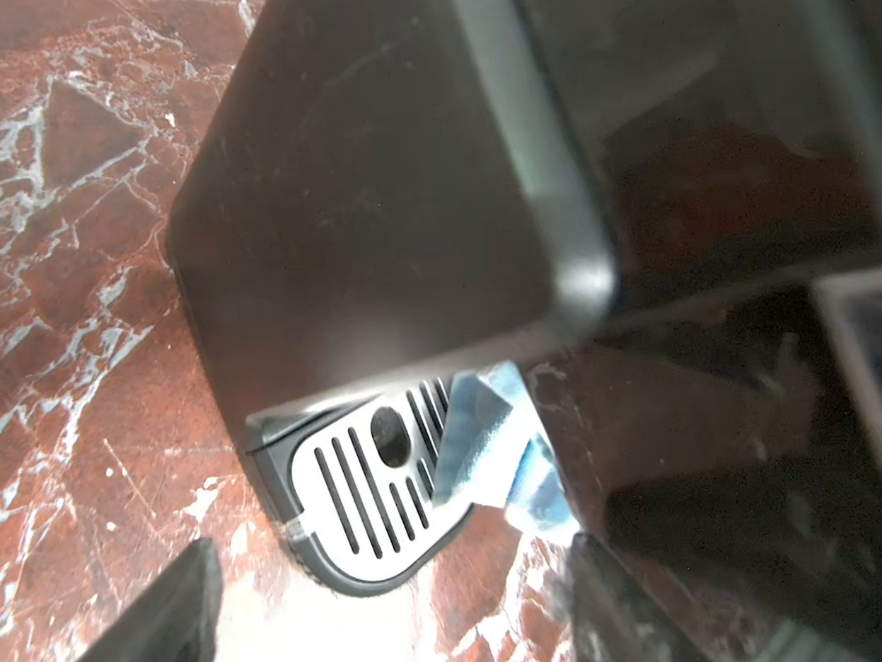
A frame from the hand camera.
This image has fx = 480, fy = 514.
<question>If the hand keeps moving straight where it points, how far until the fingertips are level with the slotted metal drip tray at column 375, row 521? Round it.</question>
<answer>3 in</answer>
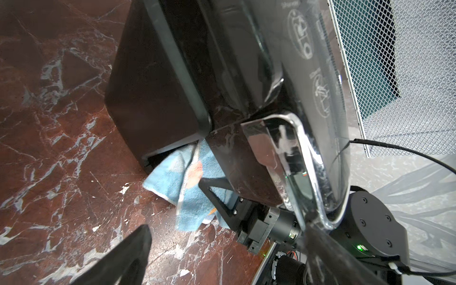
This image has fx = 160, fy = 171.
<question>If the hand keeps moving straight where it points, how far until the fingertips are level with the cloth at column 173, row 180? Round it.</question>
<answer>4 in</answer>
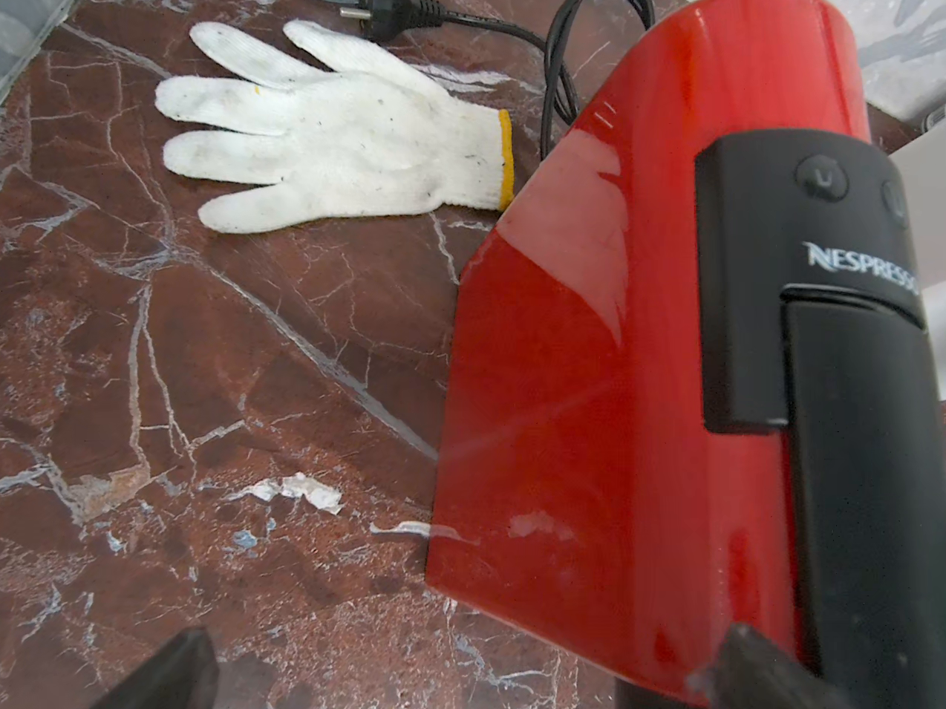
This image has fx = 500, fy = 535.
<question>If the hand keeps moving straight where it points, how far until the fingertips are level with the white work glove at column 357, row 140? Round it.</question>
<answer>11 in</answer>
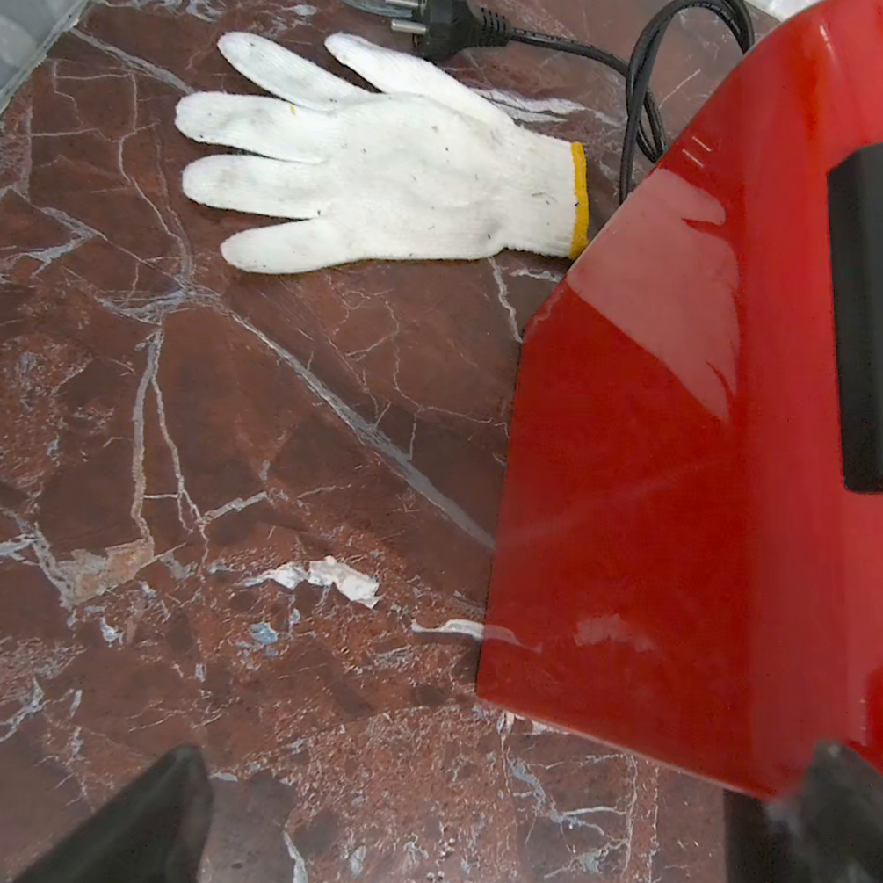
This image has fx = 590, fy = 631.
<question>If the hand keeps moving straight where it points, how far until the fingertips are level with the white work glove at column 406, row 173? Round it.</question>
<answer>11 in</answer>
